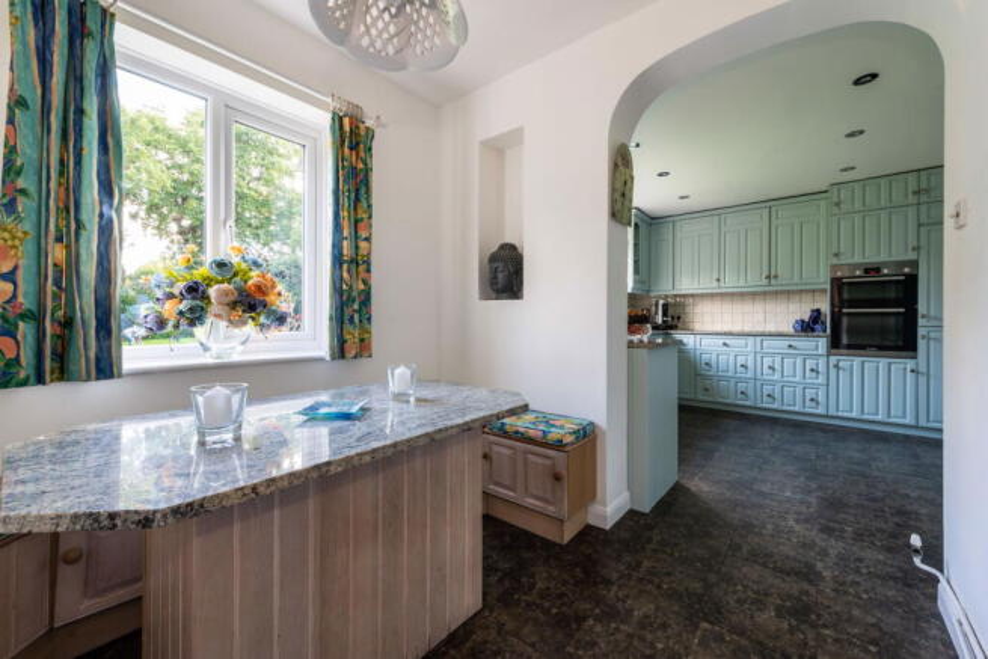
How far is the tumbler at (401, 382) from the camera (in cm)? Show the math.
Edge pixels: (402, 364), (402, 400)
Physical size ≈ 14.8 cm
Size in pixels = 400 - 364 = 36 px
Focal length ≈ 380 px
Distance = focal length × physical size / size in pixels = 380 × 14.8 / 36 = 156.2 cm
